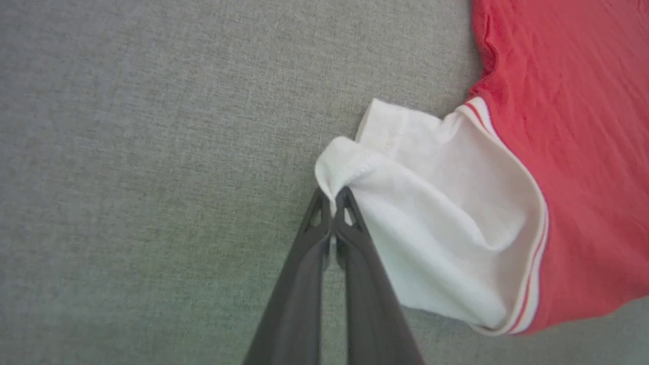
**Question:** how far past pixel (206, 100) is pixel (339, 40), depth-wise
(Unit: cm)
**Answer:** 2.2 cm.

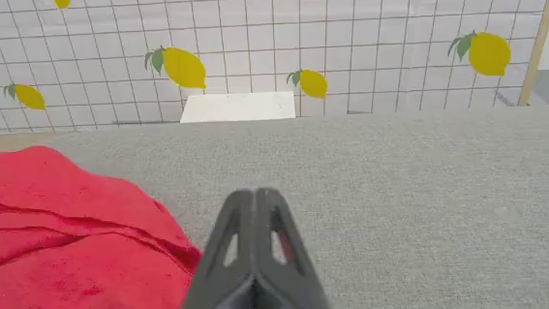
**Question:** how far past the garment at (25, 304) is pixel (359, 241), depth-wise
(Unit: cm)
**Answer:** 9.7 cm.

